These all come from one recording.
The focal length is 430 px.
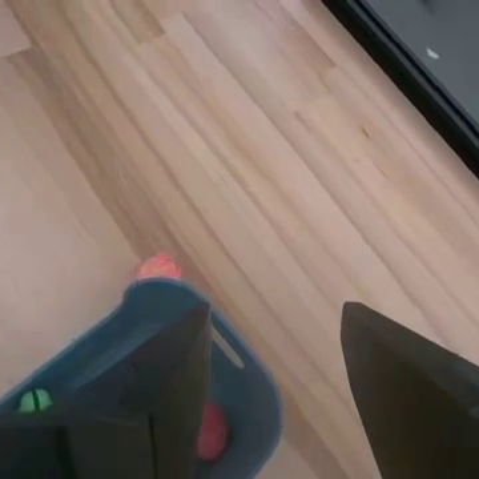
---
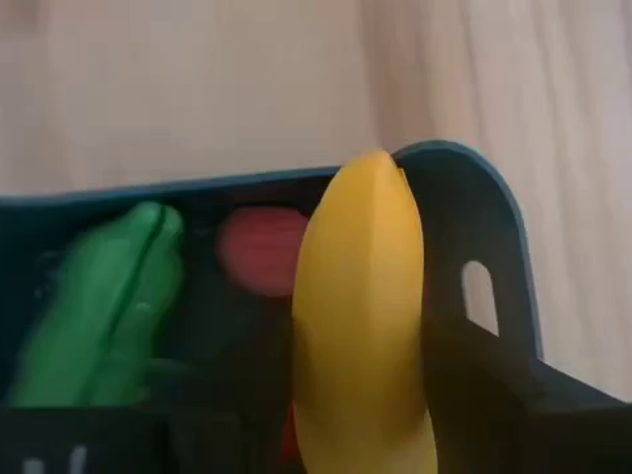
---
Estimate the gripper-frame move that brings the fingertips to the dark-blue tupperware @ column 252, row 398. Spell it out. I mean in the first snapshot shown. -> Left zero centimetres; down ten centimetres; forward nine centimetres
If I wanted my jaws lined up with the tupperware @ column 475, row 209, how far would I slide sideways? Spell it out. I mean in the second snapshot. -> Right four centimetres
